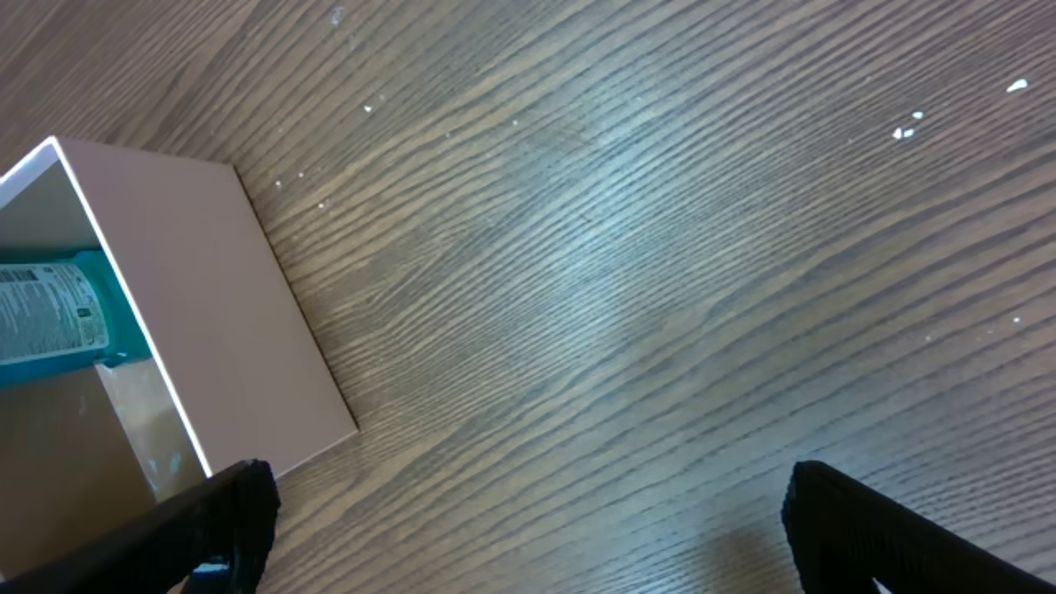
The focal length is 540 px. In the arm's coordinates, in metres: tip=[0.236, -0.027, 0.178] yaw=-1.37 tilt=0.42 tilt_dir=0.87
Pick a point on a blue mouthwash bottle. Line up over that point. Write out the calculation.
Blue mouthwash bottle: pixel (68, 320)
Going straight down, the gripper lands at: (622, 326)
Offset right in the picture ≈ -0.309 m
Offset up in the picture ≈ -0.003 m
Picture right, in the arm's axes = (cos(yaw), sin(yaw)) = (cos(-1.37), sin(-1.37)) = (0.199, -0.980)
Picture up, in the arm's axes = (-sin(yaw), cos(yaw)) = (0.980, 0.199)
Move = offset right × picture right + offset up × picture up = -0.309 × (0.199, -0.980) + (-0.003) × (0.980, 0.199) = (-0.064, 0.302) m
Target = tip + move = (0.236, -0.027) + (-0.064, 0.302) = (0.172, 0.275) m
Length of the move = √((-0.064)² + 0.302²) = 0.309 m
Lined up before moving (within 0.02 m)? 0.309 ≥ 0.02, so no
